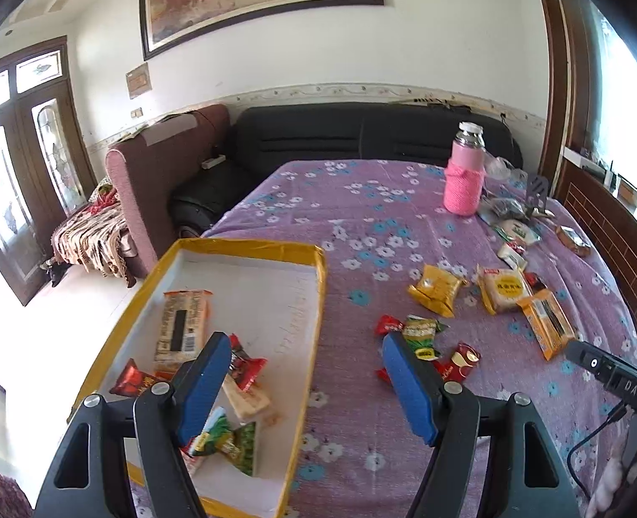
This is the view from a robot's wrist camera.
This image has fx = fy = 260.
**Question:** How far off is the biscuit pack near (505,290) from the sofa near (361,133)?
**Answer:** 1.341 metres

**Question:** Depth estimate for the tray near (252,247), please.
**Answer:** 0.360 metres

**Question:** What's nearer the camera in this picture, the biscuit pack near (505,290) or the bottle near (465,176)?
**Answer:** the biscuit pack

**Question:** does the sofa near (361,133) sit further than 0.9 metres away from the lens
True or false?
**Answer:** true

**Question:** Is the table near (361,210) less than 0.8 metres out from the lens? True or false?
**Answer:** true

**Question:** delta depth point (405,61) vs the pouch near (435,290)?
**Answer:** 0.948 metres

